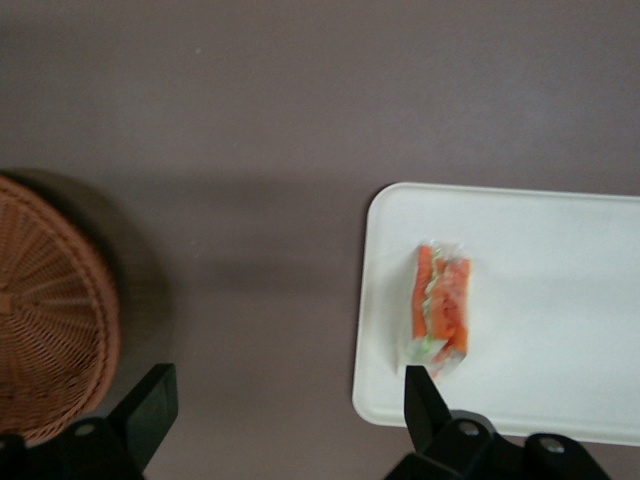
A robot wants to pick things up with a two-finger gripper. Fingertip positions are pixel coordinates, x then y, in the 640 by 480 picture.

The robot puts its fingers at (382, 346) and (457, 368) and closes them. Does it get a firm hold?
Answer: No

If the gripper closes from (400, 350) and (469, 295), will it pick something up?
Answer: No

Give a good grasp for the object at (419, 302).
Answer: [[391, 314], [478, 333]]

